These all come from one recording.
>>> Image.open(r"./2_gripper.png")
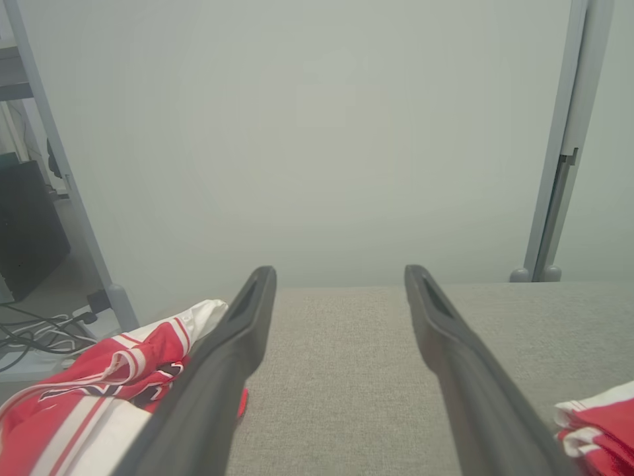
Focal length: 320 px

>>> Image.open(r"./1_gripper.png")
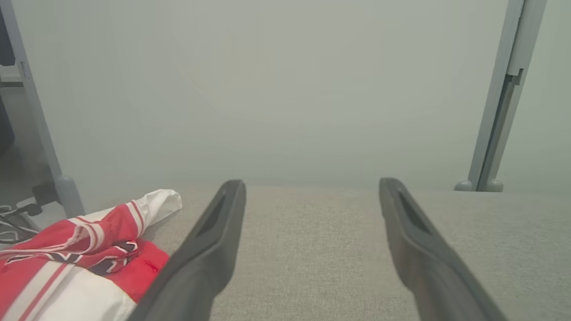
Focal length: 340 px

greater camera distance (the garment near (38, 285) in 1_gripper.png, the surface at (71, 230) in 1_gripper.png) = The surface at (71, 230) in 1_gripper.png
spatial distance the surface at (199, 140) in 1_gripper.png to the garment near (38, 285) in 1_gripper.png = 541 millimetres
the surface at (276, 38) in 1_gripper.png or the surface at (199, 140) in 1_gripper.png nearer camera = The surface at (276, 38) in 1_gripper.png
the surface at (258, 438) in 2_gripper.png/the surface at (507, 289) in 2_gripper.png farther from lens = The surface at (507, 289) in 2_gripper.png
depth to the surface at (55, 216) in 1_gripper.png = 1134 millimetres
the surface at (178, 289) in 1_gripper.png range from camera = 69 millimetres
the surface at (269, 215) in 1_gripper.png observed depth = 433 millimetres
